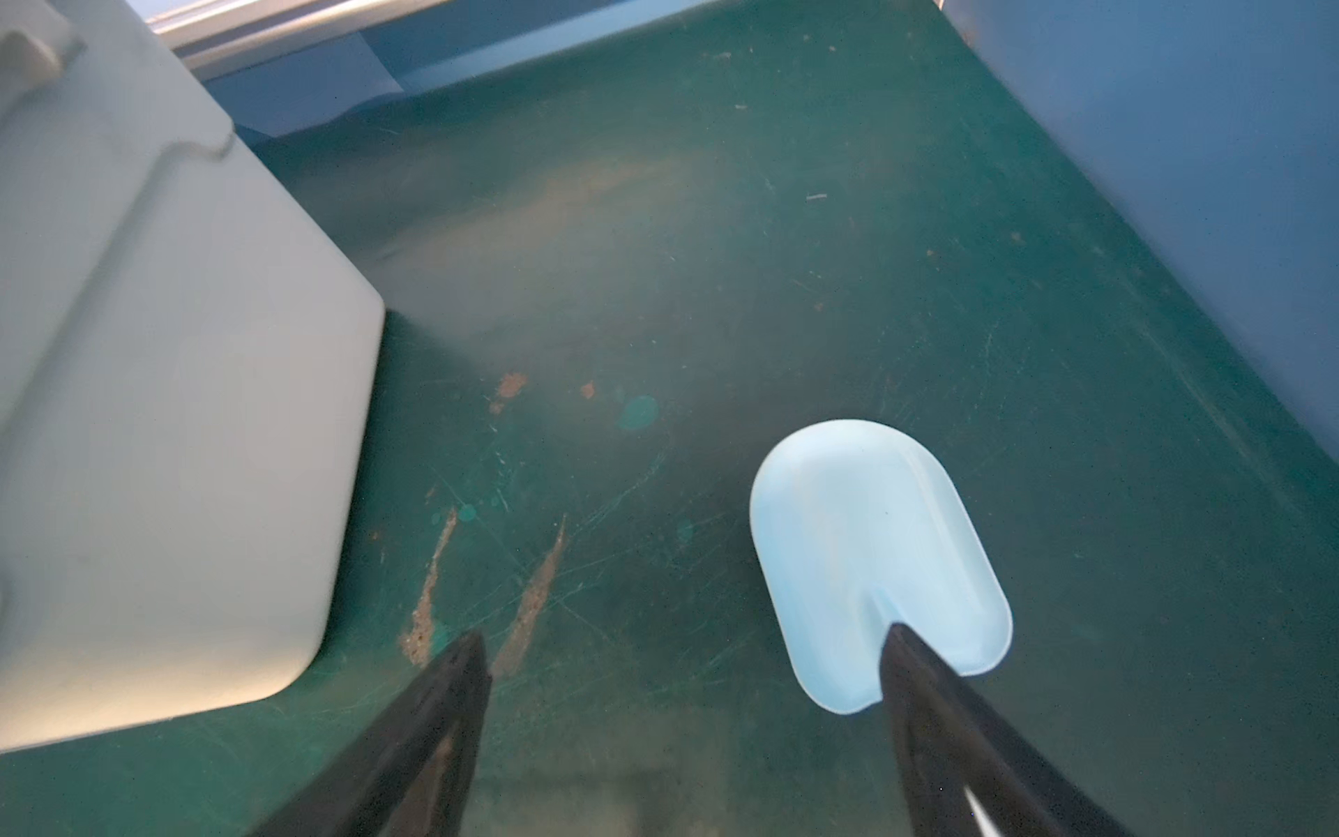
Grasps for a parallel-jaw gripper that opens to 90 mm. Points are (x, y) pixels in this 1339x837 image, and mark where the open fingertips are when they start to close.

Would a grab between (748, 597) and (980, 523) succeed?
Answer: Yes

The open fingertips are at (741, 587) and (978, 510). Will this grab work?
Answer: Yes

